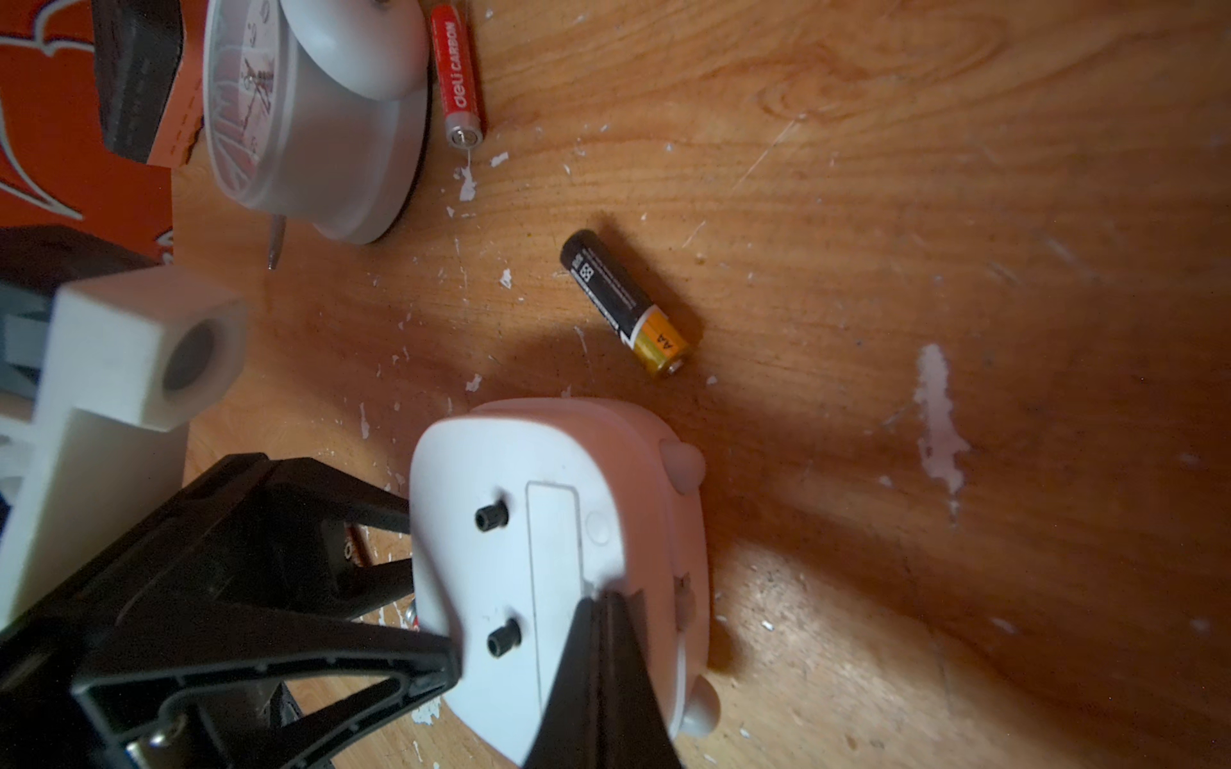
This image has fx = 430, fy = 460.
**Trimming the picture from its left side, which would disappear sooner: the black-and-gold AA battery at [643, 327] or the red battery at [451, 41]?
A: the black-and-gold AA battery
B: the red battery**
B

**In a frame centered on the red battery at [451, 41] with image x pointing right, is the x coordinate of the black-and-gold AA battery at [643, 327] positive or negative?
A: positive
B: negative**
A

